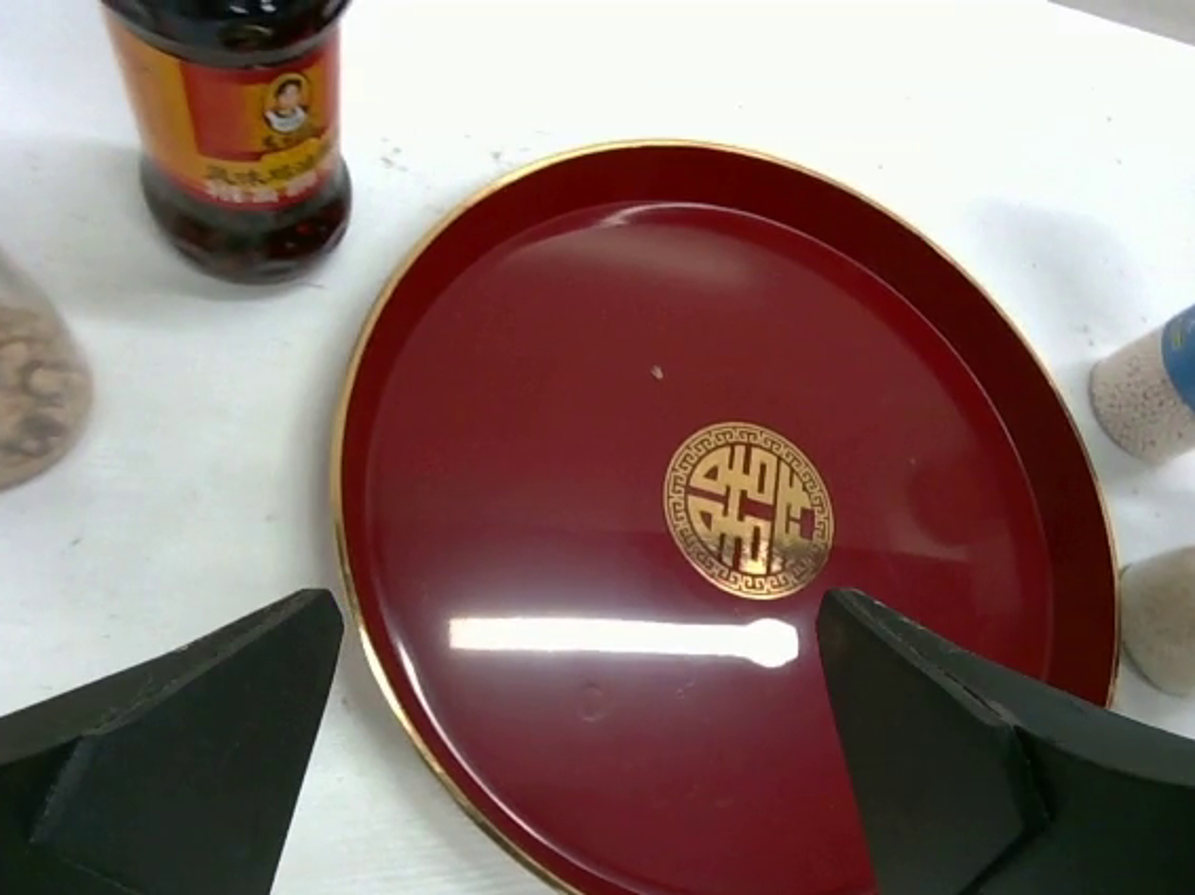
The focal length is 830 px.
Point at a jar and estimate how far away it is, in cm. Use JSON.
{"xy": [229, 79], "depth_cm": 20.5}
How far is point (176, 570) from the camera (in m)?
0.249
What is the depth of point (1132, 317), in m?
0.423
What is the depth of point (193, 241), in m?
0.265
